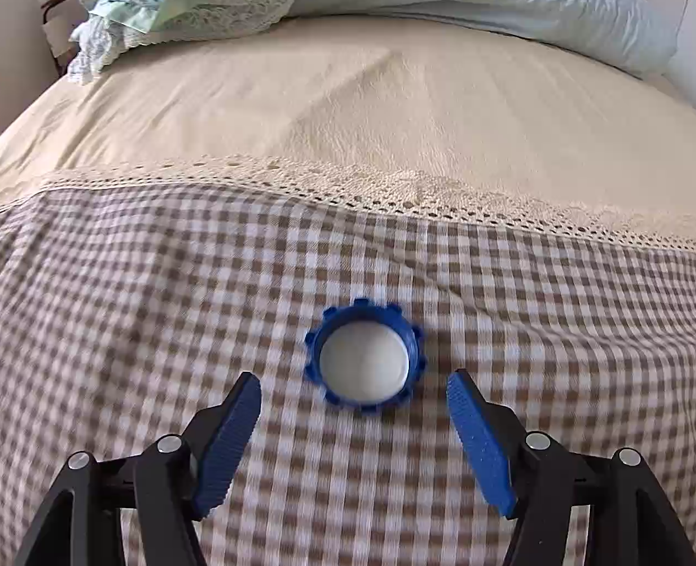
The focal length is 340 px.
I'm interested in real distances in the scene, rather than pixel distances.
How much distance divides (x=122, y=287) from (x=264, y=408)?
0.116 metres

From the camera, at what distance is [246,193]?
205 mm

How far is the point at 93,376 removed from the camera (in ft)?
0.468

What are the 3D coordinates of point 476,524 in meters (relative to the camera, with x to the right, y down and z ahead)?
(0.054, 0.103, 0.110)

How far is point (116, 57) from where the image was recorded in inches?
15.59

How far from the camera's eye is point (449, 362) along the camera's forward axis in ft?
0.490

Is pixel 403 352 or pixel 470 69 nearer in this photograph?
pixel 403 352

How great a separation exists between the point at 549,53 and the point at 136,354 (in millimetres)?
728

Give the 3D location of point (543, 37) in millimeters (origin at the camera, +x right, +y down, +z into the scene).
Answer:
(368, -472, 437)

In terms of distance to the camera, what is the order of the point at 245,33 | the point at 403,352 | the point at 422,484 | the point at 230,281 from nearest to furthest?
the point at 422,484
the point at 403,352
the point at 230,281
the point at 245,33

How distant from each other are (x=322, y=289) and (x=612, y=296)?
174 millimetres

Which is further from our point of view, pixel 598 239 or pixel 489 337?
pixel 598 239

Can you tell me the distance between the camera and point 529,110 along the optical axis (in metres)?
0.290

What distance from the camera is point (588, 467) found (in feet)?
0.200

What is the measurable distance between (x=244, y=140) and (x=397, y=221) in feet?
0.487

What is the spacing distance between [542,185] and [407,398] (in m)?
0.195

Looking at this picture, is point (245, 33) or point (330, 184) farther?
point (245, 33)

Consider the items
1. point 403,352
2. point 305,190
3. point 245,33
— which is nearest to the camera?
point 403,352

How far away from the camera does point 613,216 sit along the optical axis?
0.202 metres

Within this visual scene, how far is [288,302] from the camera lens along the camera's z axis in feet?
0.553

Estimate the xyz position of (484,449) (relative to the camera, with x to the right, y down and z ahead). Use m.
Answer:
(0.037, 0.045, 0.078)

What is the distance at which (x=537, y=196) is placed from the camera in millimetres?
212

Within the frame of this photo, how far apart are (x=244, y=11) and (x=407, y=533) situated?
0.629 metres
